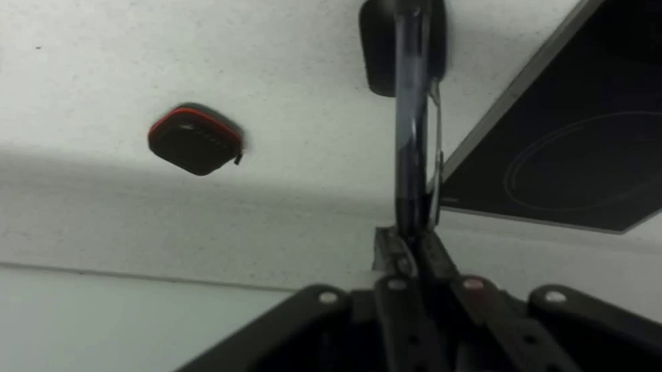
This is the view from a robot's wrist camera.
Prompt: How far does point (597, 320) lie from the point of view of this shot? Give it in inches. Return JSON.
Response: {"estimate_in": 4.4}

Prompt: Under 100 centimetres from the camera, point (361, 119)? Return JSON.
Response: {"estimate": true}

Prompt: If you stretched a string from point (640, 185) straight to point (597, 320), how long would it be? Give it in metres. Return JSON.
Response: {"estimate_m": 0.537}

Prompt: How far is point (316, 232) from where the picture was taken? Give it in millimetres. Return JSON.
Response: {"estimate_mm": 601}

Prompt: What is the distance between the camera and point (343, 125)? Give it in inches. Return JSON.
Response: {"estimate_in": 18.8}

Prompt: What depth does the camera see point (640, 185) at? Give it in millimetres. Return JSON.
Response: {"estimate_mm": 566}

